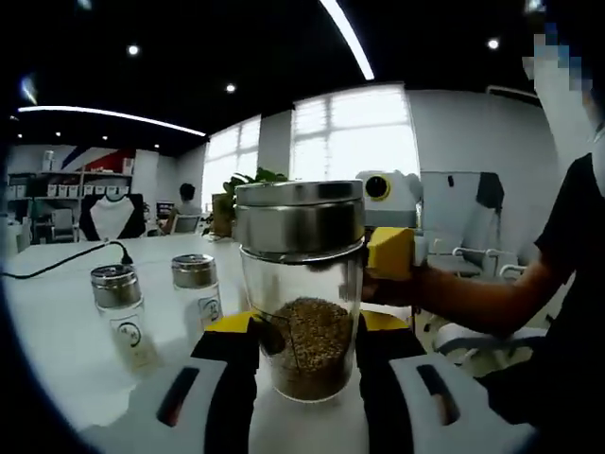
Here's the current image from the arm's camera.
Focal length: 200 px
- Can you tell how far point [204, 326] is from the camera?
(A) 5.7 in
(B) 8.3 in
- A
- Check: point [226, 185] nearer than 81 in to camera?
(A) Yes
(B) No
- A
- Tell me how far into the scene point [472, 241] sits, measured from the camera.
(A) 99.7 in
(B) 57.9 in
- B
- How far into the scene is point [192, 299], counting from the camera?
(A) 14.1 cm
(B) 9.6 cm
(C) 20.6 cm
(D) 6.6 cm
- A
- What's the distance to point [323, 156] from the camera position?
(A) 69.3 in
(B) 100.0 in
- B
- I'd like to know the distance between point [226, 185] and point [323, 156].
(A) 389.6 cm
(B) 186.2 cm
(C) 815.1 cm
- B
